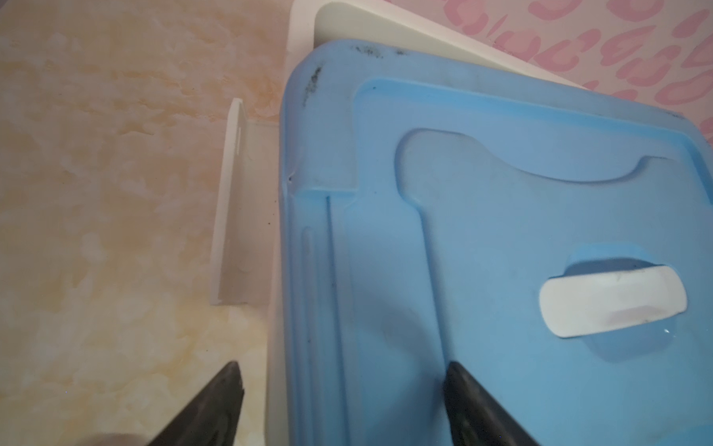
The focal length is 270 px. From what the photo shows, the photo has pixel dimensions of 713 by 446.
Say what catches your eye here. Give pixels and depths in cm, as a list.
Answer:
- lid (505, 234): 12.7 cm

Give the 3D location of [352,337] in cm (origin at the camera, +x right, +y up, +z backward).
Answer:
(-0.1, -3.2, -8.1)

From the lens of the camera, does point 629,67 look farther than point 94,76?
Yes

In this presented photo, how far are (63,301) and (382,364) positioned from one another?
262 millimetres

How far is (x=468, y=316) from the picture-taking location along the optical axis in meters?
0.106

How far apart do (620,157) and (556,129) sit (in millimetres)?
52

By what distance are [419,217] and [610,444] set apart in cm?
11.9

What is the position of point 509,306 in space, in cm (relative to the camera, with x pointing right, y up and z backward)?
(6.4, -3.3, -11.7)

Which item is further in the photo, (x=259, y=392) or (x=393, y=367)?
(x=259, y=392)

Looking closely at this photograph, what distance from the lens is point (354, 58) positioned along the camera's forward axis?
0.117 metres

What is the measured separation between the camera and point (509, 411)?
10.2 cm

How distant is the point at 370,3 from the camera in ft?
0.529

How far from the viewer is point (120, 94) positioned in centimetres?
24.4

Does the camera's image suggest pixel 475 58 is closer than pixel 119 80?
Yes

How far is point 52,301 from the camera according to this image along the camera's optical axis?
0.627 ft

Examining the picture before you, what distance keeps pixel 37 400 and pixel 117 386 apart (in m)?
0.047

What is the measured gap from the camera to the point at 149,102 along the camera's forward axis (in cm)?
25.3

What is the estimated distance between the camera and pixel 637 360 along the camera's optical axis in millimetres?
138
